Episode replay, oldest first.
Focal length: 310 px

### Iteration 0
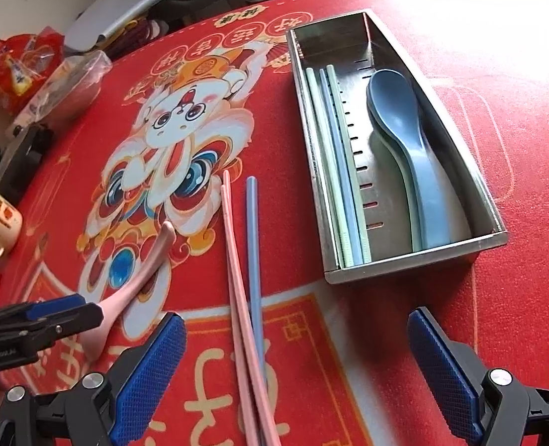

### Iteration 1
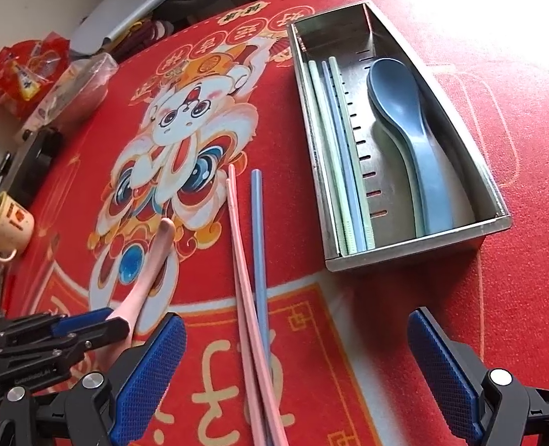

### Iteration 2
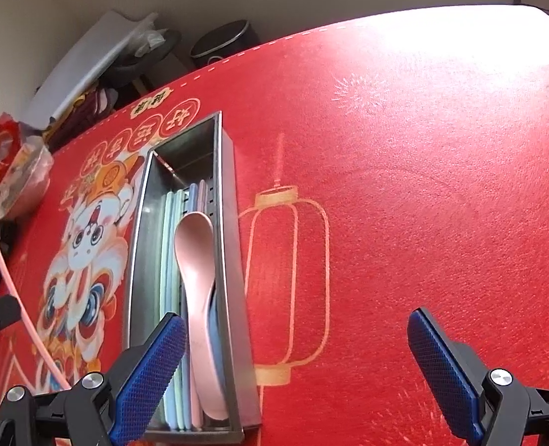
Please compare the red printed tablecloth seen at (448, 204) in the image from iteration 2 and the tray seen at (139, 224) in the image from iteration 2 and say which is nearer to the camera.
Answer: That would be the red printed tablecloth.
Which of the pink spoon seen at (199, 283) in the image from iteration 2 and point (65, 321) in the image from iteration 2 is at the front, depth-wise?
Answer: It looks like the pink spoon seen at (199, 283) in the image from iteration 2 is nearer.
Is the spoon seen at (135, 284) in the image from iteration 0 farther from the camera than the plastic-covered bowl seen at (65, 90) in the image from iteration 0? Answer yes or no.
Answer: no
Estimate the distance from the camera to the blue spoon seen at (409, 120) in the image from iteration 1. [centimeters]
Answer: 18.0 cm.
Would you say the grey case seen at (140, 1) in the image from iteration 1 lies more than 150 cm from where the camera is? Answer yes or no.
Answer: no
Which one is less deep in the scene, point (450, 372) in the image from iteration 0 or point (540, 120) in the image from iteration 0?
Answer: The closer one is point (450, 372) in the image from iteration 0.
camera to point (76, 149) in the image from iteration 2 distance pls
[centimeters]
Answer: Depth: 57.6 cm.
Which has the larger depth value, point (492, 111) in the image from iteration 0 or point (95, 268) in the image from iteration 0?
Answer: Point (95, 268) in the image from iteration 0 is farther.
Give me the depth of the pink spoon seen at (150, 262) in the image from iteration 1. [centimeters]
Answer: The depth is 24.1 cm.
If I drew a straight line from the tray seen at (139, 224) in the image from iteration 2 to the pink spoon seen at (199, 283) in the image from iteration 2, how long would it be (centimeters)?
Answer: ~9.5 cm
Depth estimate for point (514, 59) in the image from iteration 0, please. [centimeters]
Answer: About 21.6 cm from the camera.
